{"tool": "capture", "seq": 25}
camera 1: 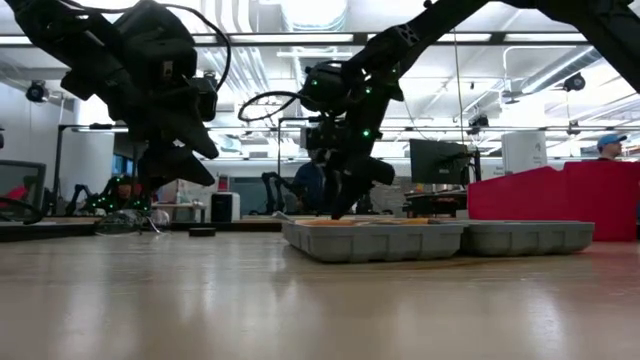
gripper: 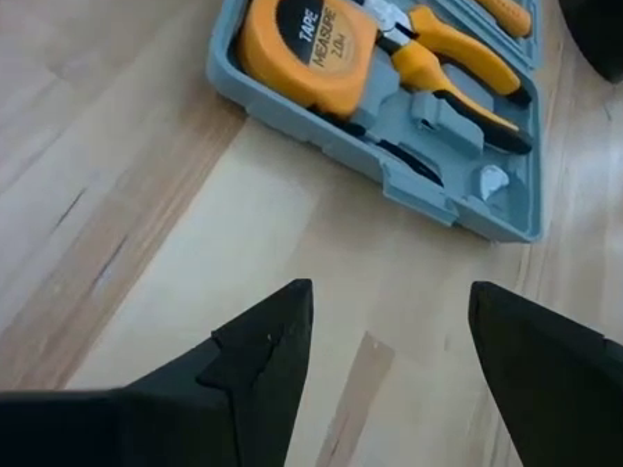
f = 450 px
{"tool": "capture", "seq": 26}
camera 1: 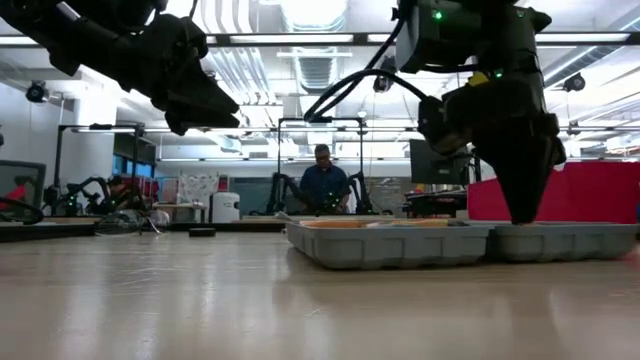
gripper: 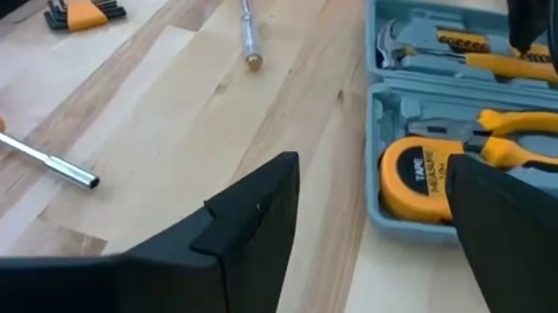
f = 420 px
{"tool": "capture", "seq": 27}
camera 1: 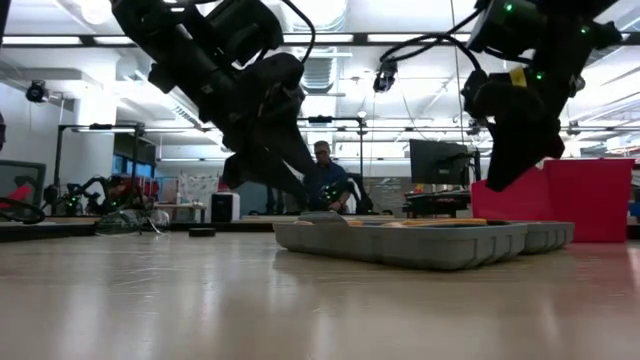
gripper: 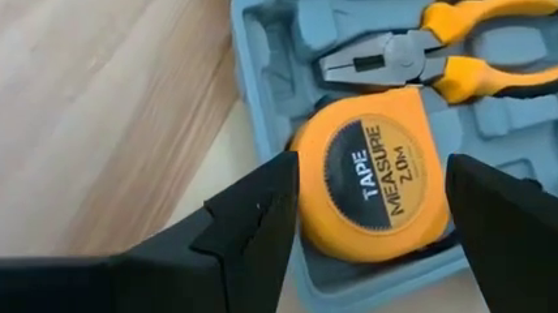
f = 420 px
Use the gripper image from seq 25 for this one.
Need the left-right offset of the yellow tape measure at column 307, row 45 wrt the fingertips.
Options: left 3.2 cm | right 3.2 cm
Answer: left 3.2 cm
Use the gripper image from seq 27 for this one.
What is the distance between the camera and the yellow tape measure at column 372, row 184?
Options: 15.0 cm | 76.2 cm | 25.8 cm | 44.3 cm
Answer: 15.0 cm
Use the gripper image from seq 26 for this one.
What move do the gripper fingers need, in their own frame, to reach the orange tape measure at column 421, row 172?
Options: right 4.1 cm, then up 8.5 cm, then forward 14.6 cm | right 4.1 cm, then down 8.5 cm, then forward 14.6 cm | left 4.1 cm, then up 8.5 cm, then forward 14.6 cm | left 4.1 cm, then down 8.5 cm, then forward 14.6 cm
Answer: right 4.1 cm, then down 8.5 cm, then forward 14.6 cm
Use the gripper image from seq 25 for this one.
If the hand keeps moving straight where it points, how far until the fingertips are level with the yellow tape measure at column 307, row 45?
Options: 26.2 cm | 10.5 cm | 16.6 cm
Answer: 10.5 cm
